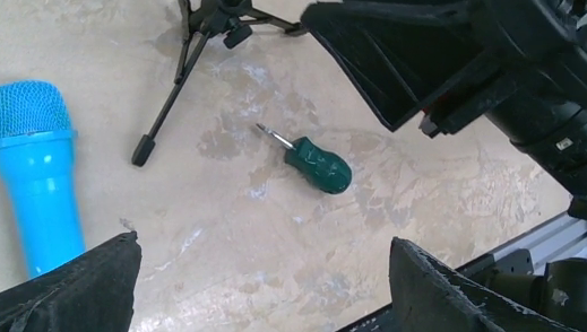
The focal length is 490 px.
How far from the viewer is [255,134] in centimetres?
40.9

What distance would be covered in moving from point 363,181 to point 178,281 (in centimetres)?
20.9

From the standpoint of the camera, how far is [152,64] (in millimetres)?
360

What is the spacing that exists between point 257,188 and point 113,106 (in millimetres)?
131

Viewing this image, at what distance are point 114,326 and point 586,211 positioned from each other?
0.254 meters

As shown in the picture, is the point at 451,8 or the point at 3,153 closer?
the point at 451,8

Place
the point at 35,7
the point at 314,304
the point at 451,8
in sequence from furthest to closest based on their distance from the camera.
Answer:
the point at 314,304 → the point at 35,7 → the point at 451,8

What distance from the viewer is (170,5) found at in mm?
373

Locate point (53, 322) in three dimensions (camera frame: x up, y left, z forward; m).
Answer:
(-0.029, 0.045, 0.090)

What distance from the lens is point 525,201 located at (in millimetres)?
663

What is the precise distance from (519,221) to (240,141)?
1.438ft

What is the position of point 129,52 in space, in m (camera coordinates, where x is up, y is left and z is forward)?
(0.082, 0.119, 0.351)

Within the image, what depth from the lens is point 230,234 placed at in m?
0.386

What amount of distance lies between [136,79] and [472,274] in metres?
0.433

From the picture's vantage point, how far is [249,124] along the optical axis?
40.7 centimetres

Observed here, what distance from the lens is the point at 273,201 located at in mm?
413

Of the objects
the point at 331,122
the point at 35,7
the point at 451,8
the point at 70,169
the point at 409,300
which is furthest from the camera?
the point at 331,122

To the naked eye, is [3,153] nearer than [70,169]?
Yes

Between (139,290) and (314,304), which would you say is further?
(314,304)

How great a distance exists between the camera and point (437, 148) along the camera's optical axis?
21.88 inches

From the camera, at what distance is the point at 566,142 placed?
24.0cm

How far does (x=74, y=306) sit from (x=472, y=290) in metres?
0.082

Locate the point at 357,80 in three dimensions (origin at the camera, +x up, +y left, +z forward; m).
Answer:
(0.045, -0.034, 0.258)
